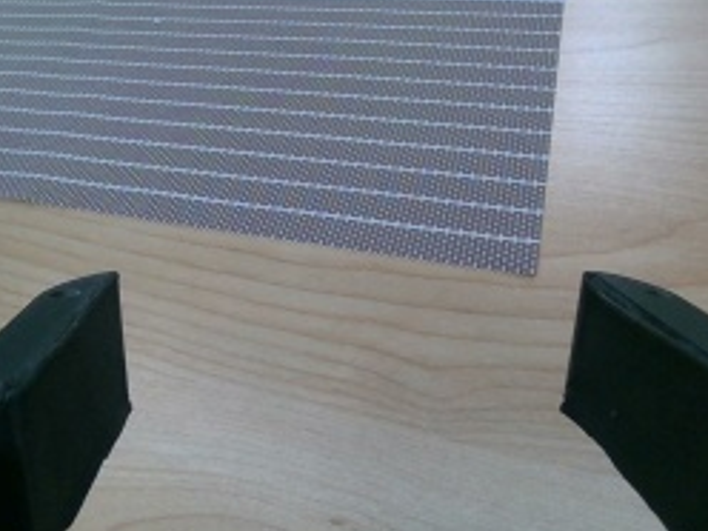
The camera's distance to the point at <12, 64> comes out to 283 millimetres.
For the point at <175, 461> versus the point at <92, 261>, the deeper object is the point at <92, 261>.
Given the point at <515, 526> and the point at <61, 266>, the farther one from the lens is the point at <61, 266>.
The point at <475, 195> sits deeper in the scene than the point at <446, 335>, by 32 millimetres.
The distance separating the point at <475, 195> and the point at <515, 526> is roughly 103 millimetres.
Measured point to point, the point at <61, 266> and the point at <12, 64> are 146 millimetres apart.
